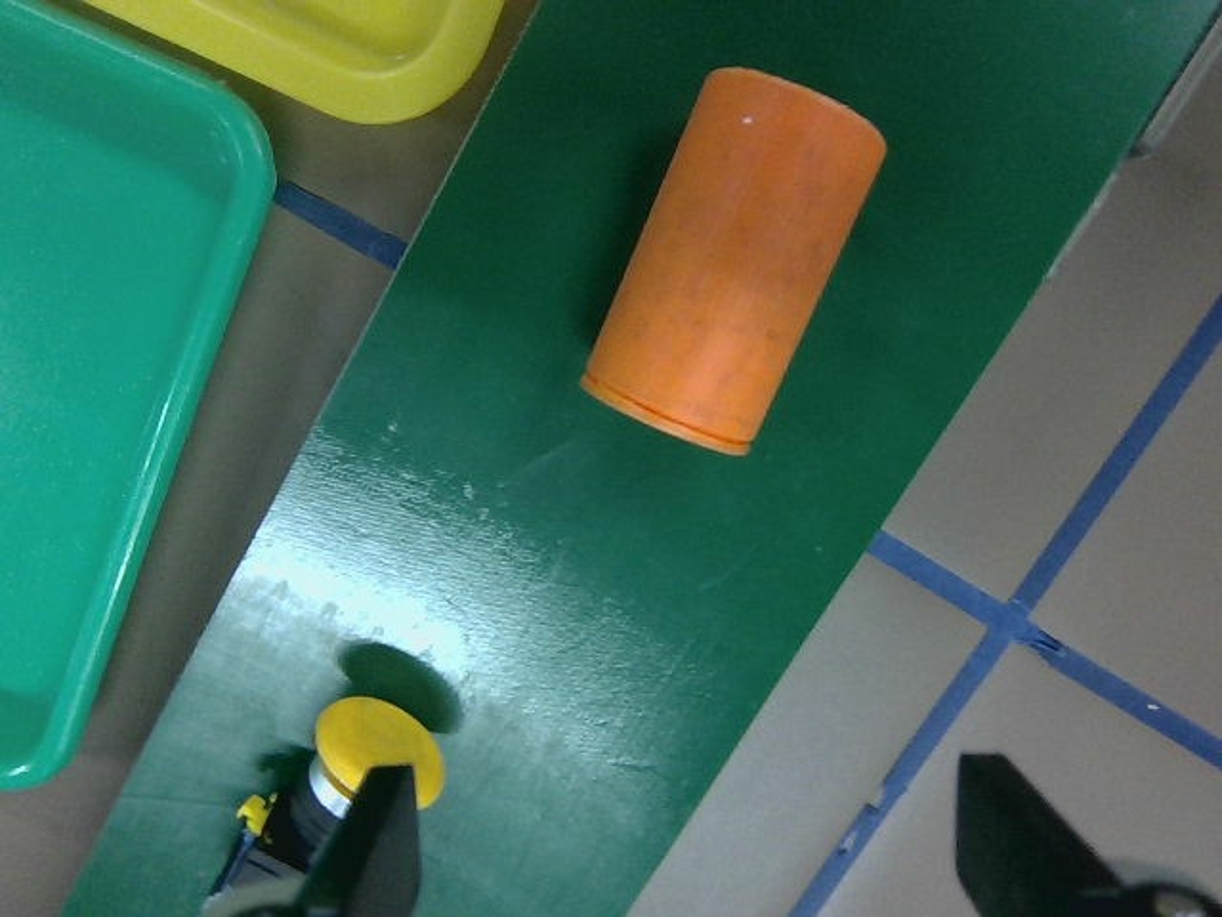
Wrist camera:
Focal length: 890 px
[request] Quick one: is the orange cylinder under 3 centimeters wide?
Options: Yes | No
[reply] No
[request] How long is it, the orange cylinder?
Options: 8 centimeters | 3 centimeters | 5 centimeters
[reply] 8 centimeters
[request] Which is more close to camera, the orange cylinder or the yellow button?
Options: the yellow button | the orange cylinder
[reply] the orange cylinder
